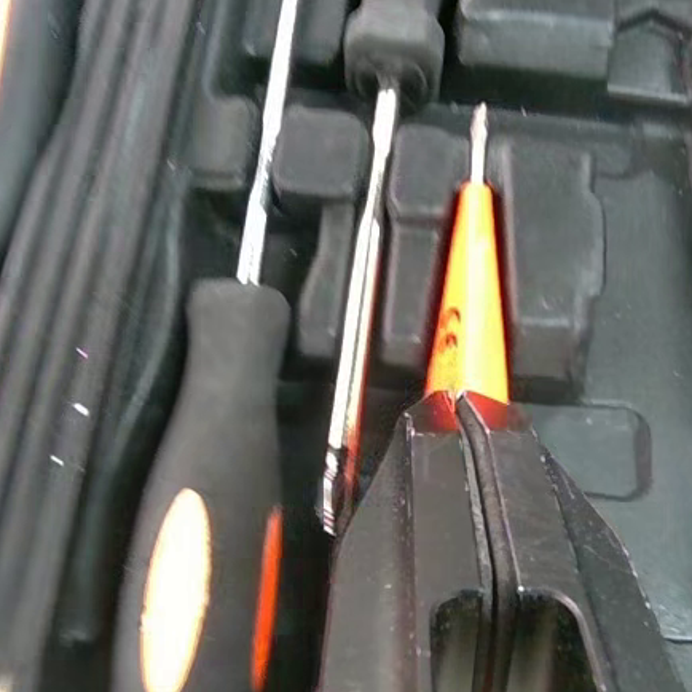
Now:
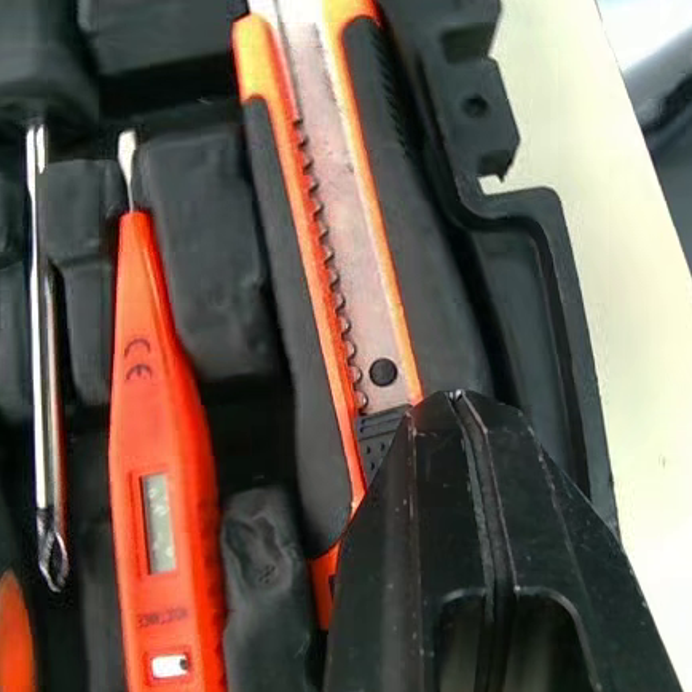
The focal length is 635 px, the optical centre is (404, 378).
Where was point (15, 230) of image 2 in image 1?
[361, 175]
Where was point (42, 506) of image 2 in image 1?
[336, 445]
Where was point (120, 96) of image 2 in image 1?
[458, 86]
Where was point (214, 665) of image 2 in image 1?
hidden
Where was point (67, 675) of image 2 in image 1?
[306, 625]
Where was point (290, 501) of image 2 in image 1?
hidden
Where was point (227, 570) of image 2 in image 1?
hidden
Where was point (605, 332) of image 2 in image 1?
out of view
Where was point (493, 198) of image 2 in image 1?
out of view
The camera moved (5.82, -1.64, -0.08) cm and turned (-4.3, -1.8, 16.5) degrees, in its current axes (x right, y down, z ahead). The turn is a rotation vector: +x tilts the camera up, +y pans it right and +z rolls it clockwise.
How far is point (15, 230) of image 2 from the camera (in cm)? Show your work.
In image 1: (361, 175)
Lens distortion: small
Without the rotation = (361, 175) rotated by (4.3, 1.8, -16.5) degrees = (316, 141)
Shift in x = 316 − 15 = 301 px
Pixels from centre = 316 − 404 = -88 px
Depth = (focal length × move right − pixels from centre × move ahead) ÷ shift = (635 × 5.82 − (-88) × (-0.08)) ÷ 301 = (3695.7 − 7.04) ÷ 301 = 3688.66 ÷ 301 = 12.3 cm
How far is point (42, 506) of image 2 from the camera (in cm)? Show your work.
In image 1: (336, 445)
Lens distortion: small
Without the rotation = (336, 445) rotated by (4.3, 1.8, -16.5) degrees = (371, 411)
Shift in x = 371 − 42 = 329 px
Pixels from centre = 371 − 404 = -33 px
Depth = (focal length × move right − pixels from centre × move ahead) ÷ shift = (635 × 5.82 − (-33) × (-0.08)) ÷ 329 = (3695.7 − 2.64) ÷ 329 = 3693.06 ÷ 329 = 11.2 cm
